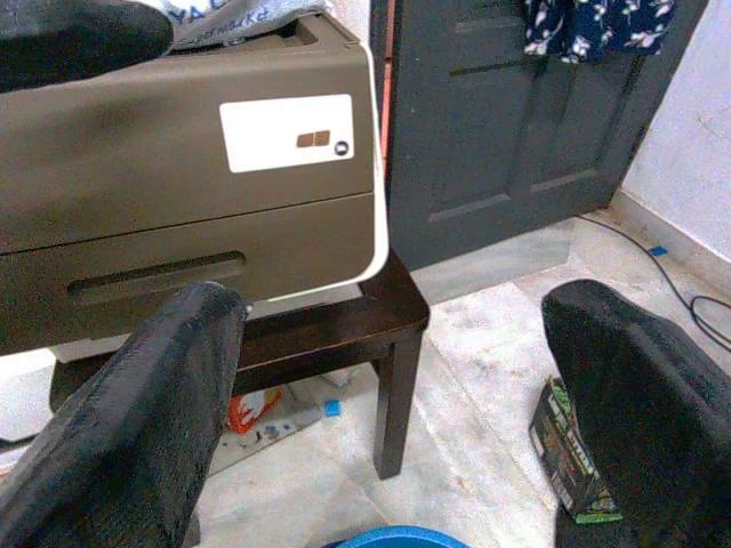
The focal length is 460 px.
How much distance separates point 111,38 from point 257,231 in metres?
0.227

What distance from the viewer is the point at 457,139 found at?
3.192ft

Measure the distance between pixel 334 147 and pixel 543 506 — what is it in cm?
71.1

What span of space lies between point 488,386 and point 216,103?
0.783m

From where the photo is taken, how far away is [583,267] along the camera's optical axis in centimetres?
117.1

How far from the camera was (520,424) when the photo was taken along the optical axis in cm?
87.5

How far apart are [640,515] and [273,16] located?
44.4 centimetres

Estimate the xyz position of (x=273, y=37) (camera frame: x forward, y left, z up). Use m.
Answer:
(0.426, 0.083, 0.213)

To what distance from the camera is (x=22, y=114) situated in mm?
294

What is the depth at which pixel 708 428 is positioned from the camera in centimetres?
6.0

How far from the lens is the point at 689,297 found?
1.096m

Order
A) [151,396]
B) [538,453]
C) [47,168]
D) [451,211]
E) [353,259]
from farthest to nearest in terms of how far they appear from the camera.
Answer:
1. [451,211]
2. [538,453]
3. [353,259]
4. [47,168]
5. [151,396]

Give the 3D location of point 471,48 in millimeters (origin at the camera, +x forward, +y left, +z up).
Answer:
(861, -197, 410)

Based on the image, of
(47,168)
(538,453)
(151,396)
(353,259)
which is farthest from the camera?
(538,453)

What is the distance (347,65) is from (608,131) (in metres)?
1.026

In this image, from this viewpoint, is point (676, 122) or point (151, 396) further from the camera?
point (676, 122)

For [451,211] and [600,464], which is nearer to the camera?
[600,464]

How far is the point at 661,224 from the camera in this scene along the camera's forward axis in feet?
3.938

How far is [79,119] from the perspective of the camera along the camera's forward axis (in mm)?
304

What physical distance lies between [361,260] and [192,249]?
0.143 meters

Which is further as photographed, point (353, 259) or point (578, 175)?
point (578, 175)

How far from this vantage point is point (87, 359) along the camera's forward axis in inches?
18.82

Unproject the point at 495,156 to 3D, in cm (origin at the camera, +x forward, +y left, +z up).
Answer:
(104.6, -29.3, 25.3)
